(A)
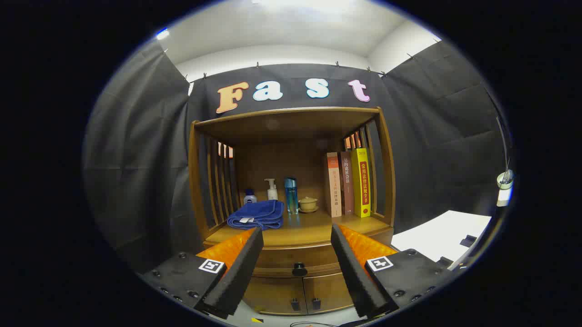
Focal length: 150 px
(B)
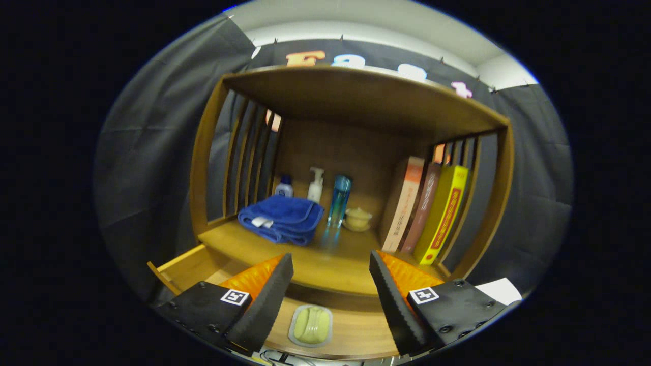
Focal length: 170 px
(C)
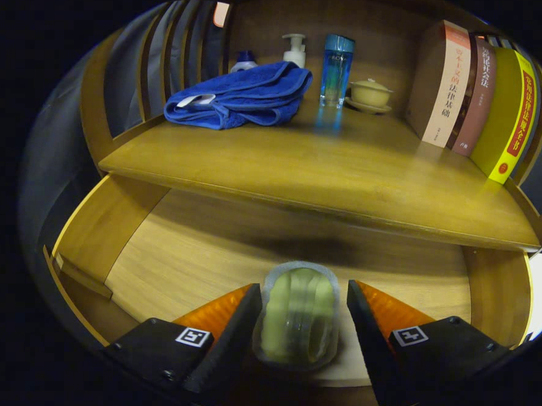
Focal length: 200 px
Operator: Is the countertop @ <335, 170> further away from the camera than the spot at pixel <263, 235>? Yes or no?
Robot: No
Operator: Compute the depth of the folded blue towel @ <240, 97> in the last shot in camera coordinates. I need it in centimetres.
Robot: Roughly 19.4 centimeters
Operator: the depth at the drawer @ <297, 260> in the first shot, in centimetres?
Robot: Roughly 32.7 centimeters
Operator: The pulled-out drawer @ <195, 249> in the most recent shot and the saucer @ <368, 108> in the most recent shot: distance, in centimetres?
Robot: Roughly 36.9 centimeters
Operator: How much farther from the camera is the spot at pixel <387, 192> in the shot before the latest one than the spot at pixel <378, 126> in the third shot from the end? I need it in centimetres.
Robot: 15.6 centimeters
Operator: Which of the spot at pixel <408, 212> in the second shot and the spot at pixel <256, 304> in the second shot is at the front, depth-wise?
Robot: The spot at pixel <256, 304> in the second shot
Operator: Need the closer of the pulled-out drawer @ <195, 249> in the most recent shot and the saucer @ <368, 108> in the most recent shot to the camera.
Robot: The pulled-out drawer
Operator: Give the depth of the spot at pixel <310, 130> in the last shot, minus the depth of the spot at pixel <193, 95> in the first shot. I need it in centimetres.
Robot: -86.0 centimeters
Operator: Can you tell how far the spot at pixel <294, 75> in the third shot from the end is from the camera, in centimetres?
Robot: Roughly 111.9 centimeters
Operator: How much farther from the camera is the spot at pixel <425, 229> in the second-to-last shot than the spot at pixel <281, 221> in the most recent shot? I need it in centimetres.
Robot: 11.3 centimeters
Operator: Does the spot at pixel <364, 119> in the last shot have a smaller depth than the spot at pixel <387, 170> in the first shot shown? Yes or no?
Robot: Yes
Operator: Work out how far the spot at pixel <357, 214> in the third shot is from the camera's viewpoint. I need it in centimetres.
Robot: Roughly 11.1 centimeters
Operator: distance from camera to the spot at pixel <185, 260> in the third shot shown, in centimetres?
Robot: Roughly 21.8 centimeters
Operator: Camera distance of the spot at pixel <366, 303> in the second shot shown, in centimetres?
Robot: Roughly 29.5 centimeters
